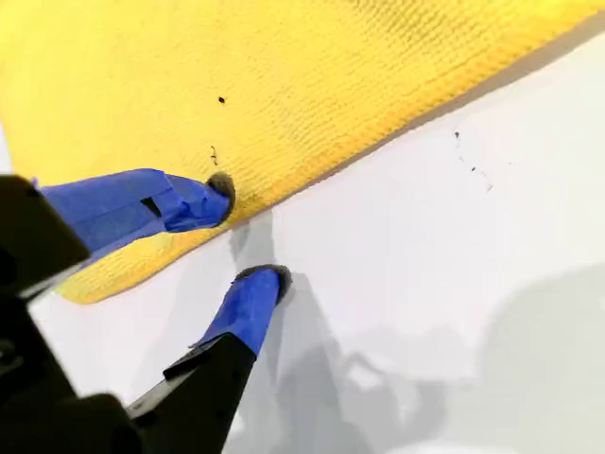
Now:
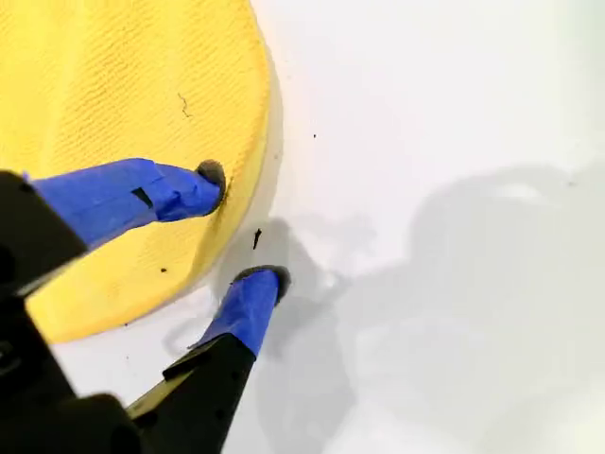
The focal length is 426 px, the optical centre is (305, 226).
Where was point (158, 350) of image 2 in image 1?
[570, 139]
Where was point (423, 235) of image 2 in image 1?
out of view
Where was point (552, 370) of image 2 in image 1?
out of view
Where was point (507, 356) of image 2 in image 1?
out of view
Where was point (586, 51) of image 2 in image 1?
out of view
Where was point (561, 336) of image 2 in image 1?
out of view
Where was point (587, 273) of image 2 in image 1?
out of view
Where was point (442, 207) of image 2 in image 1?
out of view
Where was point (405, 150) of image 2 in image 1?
out of view
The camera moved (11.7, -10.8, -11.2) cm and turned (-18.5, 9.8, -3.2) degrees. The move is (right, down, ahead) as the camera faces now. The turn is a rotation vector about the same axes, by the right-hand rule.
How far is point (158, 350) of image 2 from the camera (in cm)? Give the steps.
Same point in image 1: (570, 139)
Lens distortion: small
Without the rotation = (570, 139) rotated by (18.5, -9.8, 3.2) degrees = (510, 10)
Disparity in x = 510 - 158 = 352 px
Pixels from centre = 510 - 305 = 205 px
Depth = (focal length × move right - pixels from centre × move ahead) / disparity = (426 × 11.7 - 205 × (-11.2)) / 352 = (4984.2 - (-2296)) / 352 = 7280.2 / 352 = 20.7 cm
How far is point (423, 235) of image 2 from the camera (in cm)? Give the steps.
Same point in image 1: out of view, so can't triangulate
Estimated depth ≈ 15.8 cm
